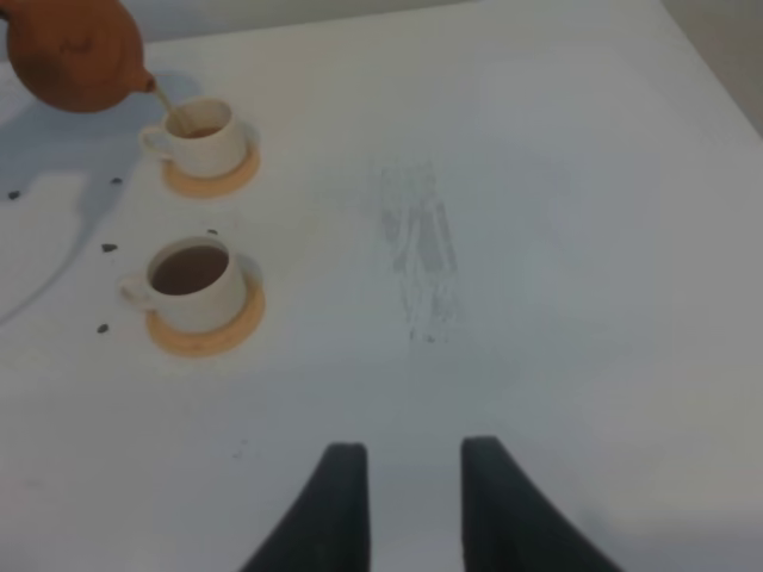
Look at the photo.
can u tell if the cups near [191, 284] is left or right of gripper left
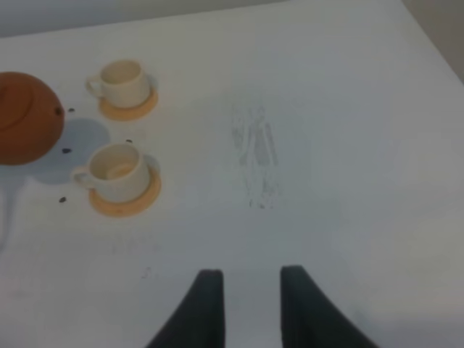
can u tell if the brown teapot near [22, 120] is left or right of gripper left
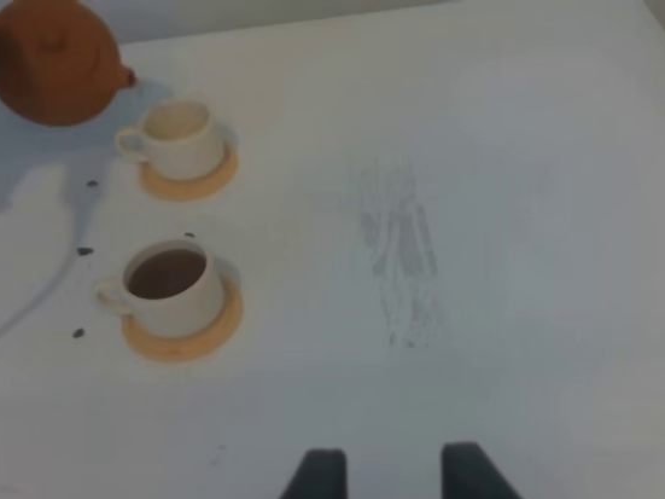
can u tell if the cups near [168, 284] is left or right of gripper left
